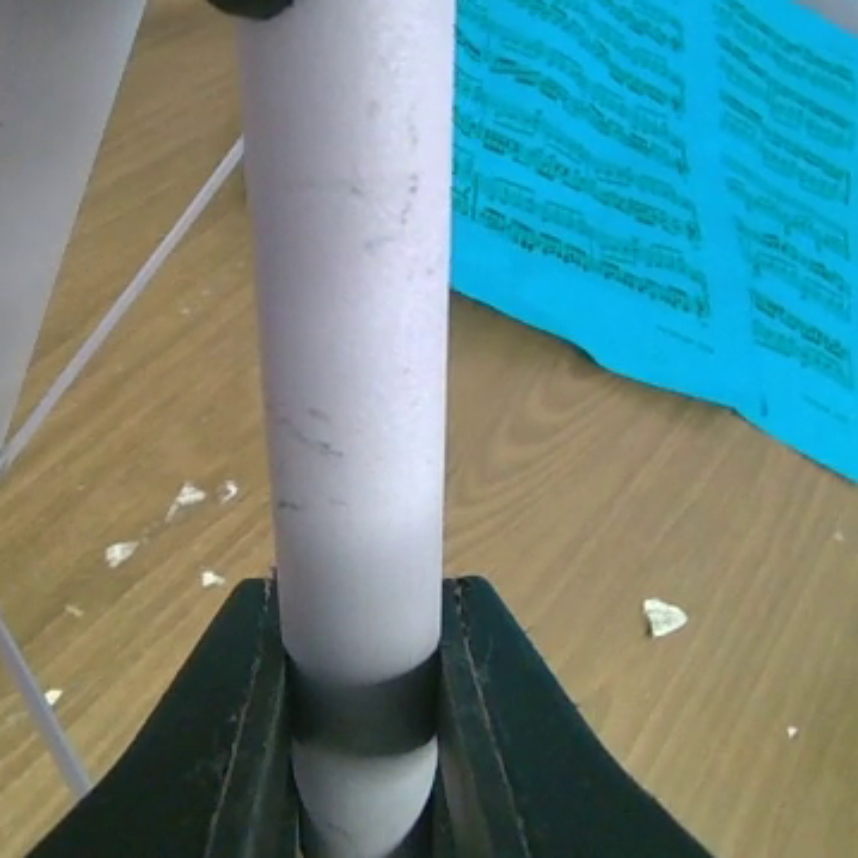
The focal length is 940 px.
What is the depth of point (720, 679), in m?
0.314
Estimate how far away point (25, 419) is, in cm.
25.7
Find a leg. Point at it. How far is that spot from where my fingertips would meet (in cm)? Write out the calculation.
Where the fingertips would meet: pixel (369, 637), depth: about 9.5 cm
Leg: pixel (347, 75), depth: about 5.8 cm
Forward = object depth - fingertip depth = 5.8 - 9.5 = -3.7 cm
Right of the fingertips: about -0.2 cm
Down from the fingertips: about -4.8 cm
Total distance = sqrt(forward^2 + right^2 + down^2) = sqrt((-3.7)^2 + (-0.2)^2 + (-4.8)^2) = 6.1 cm
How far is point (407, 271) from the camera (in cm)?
6.4
